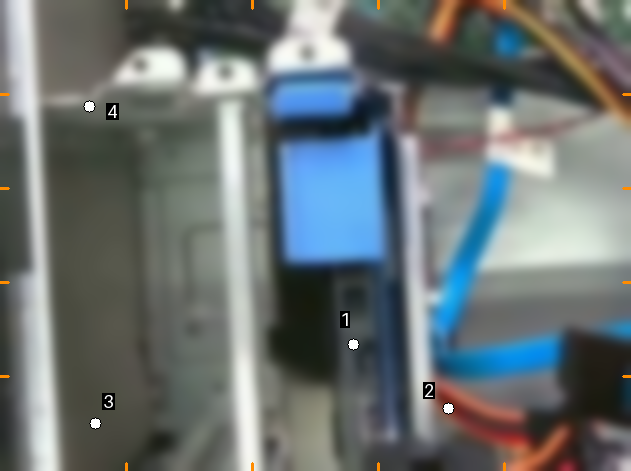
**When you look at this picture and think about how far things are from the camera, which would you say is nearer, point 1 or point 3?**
Point 1

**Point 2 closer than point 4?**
No

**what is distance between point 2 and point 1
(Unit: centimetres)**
6.8 cm

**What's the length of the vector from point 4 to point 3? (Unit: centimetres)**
11.0 cm

